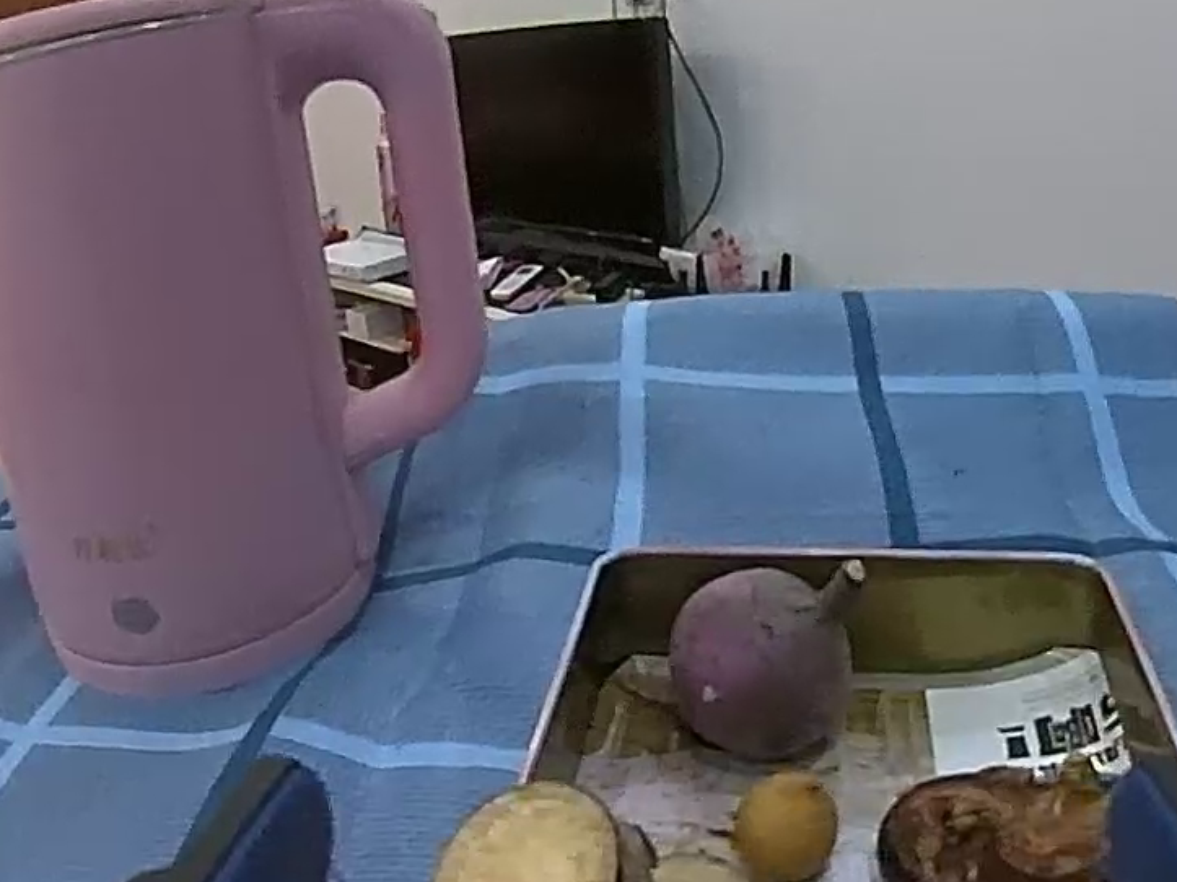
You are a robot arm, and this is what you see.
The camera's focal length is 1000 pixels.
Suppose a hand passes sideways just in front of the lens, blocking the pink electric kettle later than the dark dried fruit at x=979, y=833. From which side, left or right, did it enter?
right
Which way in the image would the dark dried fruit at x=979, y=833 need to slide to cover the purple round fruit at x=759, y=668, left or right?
left
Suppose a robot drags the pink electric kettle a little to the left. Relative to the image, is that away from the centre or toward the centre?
away from the centre
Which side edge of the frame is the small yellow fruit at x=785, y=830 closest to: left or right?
right
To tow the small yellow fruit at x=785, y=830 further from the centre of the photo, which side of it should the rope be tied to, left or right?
right
